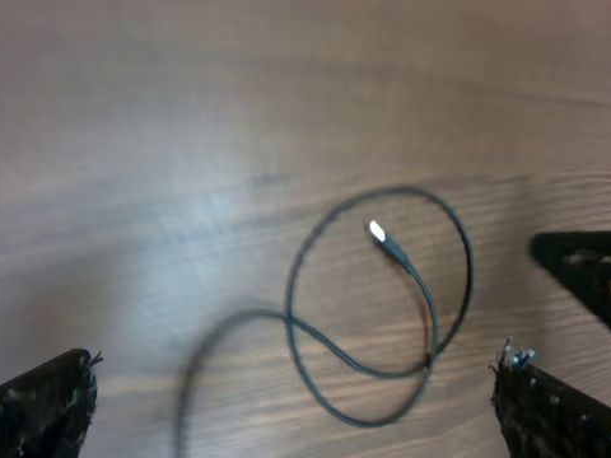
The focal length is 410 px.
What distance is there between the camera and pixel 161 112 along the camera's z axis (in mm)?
277

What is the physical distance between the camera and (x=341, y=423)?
298mm

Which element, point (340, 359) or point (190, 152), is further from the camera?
point (340, 359)

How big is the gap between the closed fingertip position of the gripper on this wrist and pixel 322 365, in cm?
21.3

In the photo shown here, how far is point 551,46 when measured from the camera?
1.508ft

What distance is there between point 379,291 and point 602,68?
419 millimetres

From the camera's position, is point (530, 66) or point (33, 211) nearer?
point (33, 211)

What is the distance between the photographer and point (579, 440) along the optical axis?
0.07m

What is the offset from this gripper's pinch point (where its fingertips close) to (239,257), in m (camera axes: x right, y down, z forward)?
(-0.043, -0.014, 0.189)

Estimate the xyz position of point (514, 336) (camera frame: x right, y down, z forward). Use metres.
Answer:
(0.191, 0.098, 0.377)

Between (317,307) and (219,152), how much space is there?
0.431 ft

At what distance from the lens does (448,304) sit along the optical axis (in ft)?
1.15

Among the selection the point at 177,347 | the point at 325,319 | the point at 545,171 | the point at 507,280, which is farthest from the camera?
the point at 545,171

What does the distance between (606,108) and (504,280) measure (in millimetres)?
275

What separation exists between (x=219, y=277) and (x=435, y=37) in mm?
301

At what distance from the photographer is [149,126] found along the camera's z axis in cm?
27.2

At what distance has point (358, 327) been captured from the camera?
0.31m

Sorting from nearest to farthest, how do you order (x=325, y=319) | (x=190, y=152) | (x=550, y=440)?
1. (x=550, y=440)
2. (x=190, y=152)
3. (x=325, y=319)

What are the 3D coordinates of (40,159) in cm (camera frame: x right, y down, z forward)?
(-15.9, -4.1, 24.4)

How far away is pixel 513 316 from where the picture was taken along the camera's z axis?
0.38 meters

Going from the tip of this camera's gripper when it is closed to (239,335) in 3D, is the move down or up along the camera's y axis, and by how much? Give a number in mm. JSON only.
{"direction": "down", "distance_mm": 38}

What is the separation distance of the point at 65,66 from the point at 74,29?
26 mm

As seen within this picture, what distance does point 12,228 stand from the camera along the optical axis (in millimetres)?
233

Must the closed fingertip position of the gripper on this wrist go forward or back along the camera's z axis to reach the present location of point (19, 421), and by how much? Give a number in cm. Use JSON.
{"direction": "back", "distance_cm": 2.6}

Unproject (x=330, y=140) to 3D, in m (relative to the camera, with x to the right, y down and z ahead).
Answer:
(0.020, -0.070, 0.327)

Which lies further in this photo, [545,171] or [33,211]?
[545,171]

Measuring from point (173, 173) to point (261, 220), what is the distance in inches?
2.65
